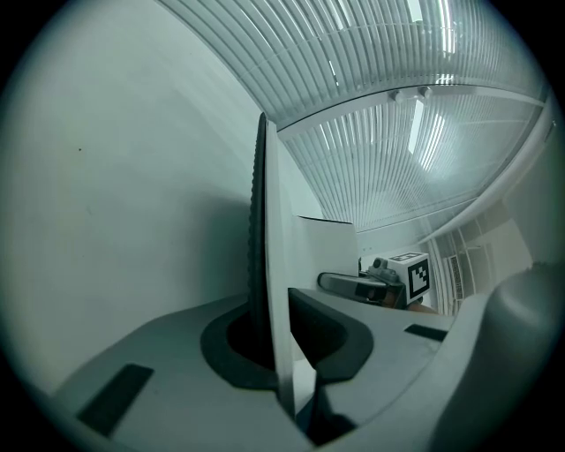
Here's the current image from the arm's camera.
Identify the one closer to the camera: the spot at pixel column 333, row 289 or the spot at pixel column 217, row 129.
The spot at pixel column 217, row 129.
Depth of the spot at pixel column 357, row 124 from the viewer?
30.2cm.
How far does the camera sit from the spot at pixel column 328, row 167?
46.6cm.
